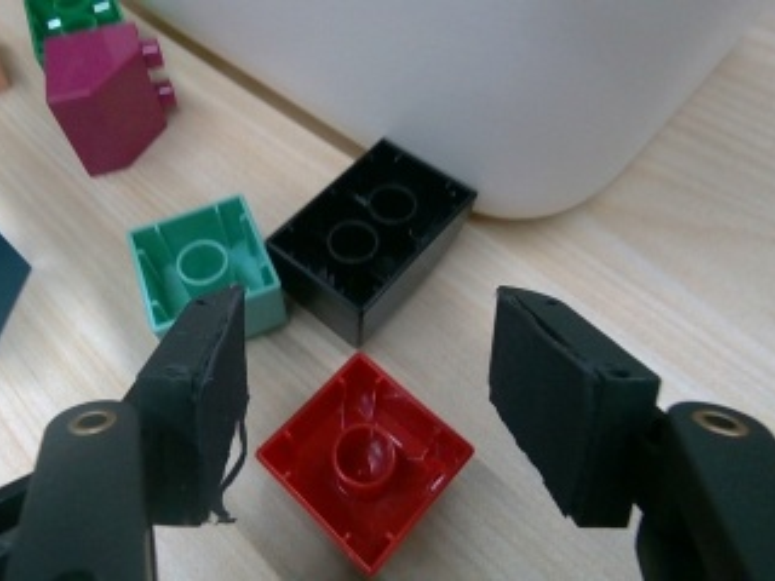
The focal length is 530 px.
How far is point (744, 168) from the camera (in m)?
0.169
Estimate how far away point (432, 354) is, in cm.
14.0
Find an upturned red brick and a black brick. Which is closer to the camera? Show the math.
Upturned red brick: pixel (364, 451), depth ≈ 11.0 cm
Black brick: pixel (369, 236), depth ≈ 13.5 cm
Compare the depths: 11.0 < 13.5
Closer: upturned red brick
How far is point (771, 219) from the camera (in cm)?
15.8
